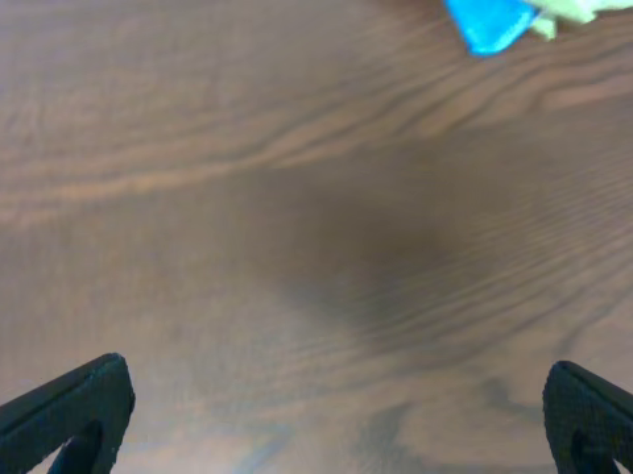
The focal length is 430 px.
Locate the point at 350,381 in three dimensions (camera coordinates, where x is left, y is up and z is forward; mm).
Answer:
(-21, -87, 257)

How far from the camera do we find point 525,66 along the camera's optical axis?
1.157 feet

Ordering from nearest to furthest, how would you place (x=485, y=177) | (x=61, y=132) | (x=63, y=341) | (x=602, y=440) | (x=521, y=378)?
(x=602, y=440)
(x=521, y=378)
(x=63, y=341)
(x=485, y=177)
(x=61, y=132)

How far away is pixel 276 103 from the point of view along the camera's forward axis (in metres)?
0.346

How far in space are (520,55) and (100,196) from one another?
1.173 feet

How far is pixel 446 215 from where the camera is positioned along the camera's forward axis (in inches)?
11.79

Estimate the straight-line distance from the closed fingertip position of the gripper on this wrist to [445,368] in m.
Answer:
0.185

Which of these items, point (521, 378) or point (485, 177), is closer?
point (521, 378)

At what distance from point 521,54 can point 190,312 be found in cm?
33.9

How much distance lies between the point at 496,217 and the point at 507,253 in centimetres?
2.7

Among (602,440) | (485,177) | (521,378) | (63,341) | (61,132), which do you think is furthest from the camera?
(61,132)

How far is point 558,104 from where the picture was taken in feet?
1.100

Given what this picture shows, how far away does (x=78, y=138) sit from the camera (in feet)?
1.109

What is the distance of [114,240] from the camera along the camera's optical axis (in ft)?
0.988

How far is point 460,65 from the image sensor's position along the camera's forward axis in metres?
0.355

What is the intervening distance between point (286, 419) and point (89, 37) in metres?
0.362

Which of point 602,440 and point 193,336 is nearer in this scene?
point 602,440

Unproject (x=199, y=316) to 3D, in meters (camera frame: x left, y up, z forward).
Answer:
(0.074, -0.051, 0.277)

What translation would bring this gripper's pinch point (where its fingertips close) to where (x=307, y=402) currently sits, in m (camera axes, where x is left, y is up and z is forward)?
(0.008, -0.063, 0.158)

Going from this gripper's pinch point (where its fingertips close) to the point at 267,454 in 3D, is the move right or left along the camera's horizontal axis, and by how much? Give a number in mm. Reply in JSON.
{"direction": "left", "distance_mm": 31}

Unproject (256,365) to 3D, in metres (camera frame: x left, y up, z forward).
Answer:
(0.036, -0.078, 0.263)

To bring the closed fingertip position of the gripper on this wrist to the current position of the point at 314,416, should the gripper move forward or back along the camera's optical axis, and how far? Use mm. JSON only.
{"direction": "forward", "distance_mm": 155}

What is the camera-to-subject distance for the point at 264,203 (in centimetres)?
30.9

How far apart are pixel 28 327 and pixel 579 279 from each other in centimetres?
36.0

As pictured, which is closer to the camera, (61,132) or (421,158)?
(421,158)

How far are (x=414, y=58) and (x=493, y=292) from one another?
0.210 metres

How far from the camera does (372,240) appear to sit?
29.4 cm
